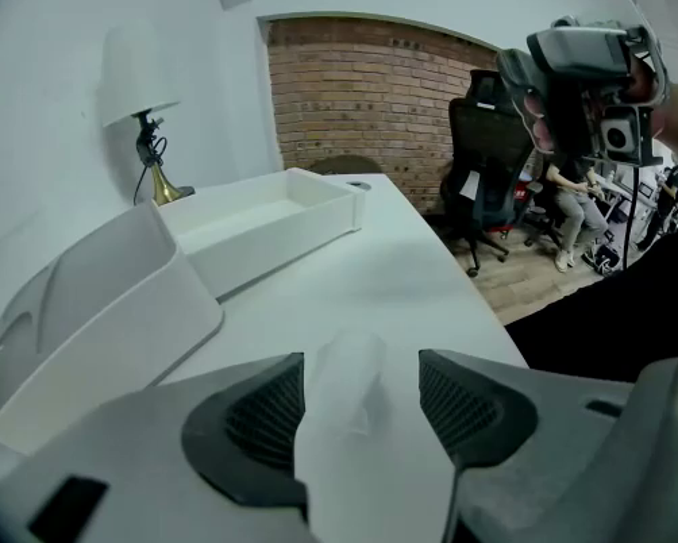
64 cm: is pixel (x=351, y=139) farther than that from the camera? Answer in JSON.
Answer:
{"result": true}
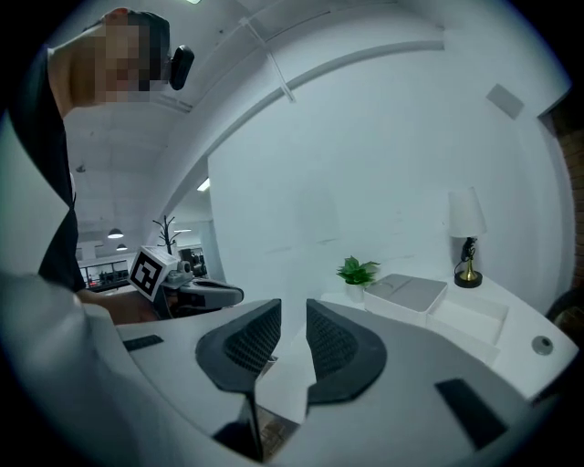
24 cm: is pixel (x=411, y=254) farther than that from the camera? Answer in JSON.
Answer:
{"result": true}
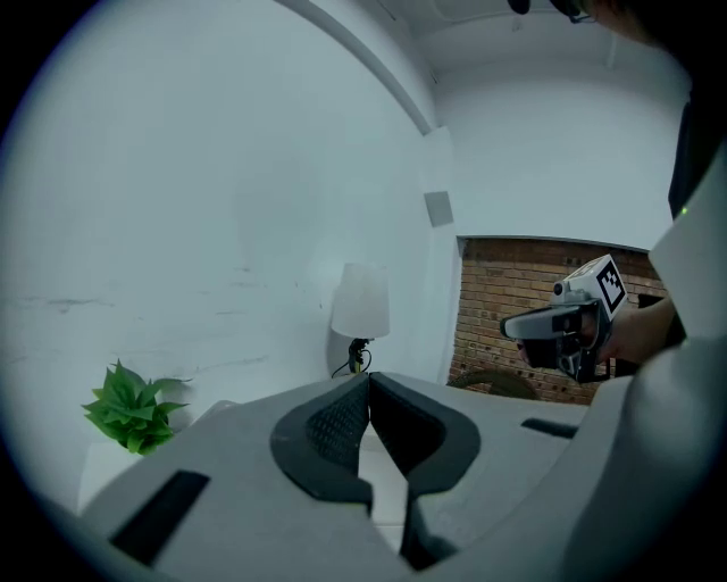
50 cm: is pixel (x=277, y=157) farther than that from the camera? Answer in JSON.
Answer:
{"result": false}
